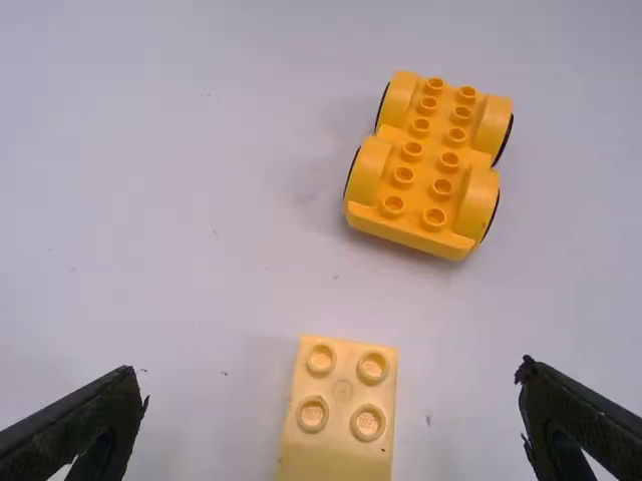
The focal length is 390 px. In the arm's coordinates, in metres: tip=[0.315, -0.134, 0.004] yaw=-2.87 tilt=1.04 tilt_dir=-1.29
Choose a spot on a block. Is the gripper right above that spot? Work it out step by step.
Block: pixel (339, 426)
Going straight down, the gripper lands at: (333, 404)
Gap right in the picture ≈ 0.002 m
Gap up in the picture ≈ -0.006 m
Picture right, in the arm's axes = (cos(yaw), sin(yaw)) = (cos(-2.87), sin(-2.87)) = (-0.963, -0.268)
Picture up, in the arm's axes = (-sin(yaw), cos(yaw)) = (0.268, -0.963)
Move = gap right · picture right + gap up · picture up = 0.002 · (-0.963, -0.268) + (-0.006) · (0.268, -0.963) = (-0.004, 0.005) m
Target = tip + move = (0.315, -0.134) + (-0.004, 0.005) = (0.311, -0.129) m
Distance to move = √((-0.004)² + 0.005²) = 0.006 m
Lined up (within 0.02 m)? 0.006 < 0.02, so yes
